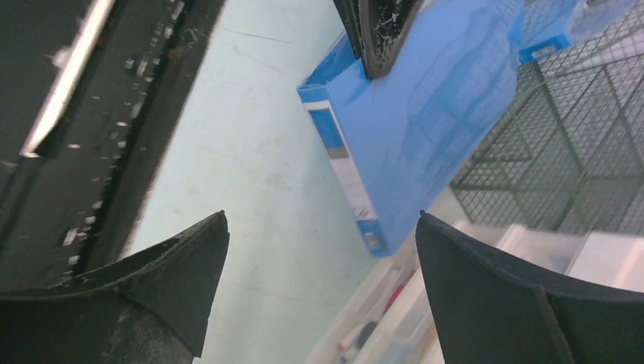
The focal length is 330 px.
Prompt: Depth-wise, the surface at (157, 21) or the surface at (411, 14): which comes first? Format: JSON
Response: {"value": "surface at (411, 14)"}

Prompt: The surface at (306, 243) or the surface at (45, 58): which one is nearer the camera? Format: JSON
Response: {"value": "surface at (45, 58)"}

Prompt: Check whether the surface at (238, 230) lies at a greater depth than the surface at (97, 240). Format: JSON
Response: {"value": true}

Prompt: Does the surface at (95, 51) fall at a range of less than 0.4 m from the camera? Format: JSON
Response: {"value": true}

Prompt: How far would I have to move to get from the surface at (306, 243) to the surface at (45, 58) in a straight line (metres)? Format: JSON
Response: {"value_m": 0.277}

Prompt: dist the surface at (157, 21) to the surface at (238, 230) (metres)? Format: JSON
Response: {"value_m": 0.207}

